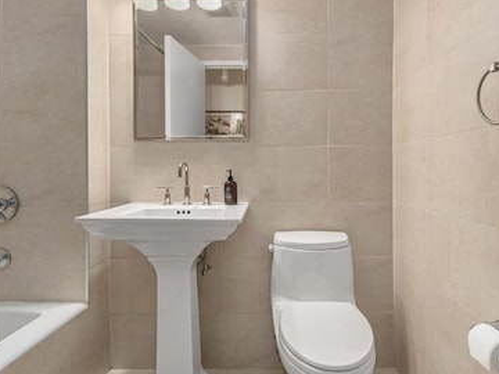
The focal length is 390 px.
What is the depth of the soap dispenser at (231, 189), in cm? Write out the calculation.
Edges: (230, 168), (230, 205)
Real span ≈ 18.6 cm
Span in pixels = 205 - 168 = 37 px
Distance from the camera = focal length · real span / span in pixels = 390 · 18.6 / 37 = 196.1 cm
